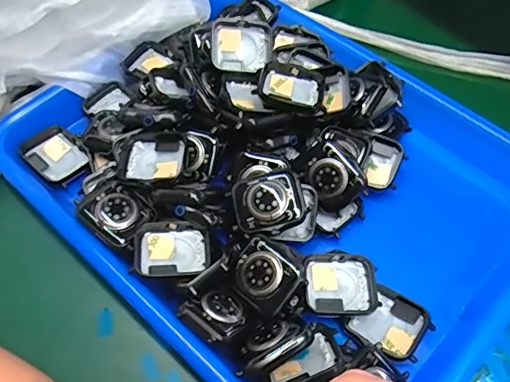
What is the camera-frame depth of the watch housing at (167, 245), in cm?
28.4
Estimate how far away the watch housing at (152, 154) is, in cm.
30.9
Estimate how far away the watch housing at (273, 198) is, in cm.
29.5
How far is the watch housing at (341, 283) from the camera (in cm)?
28.6
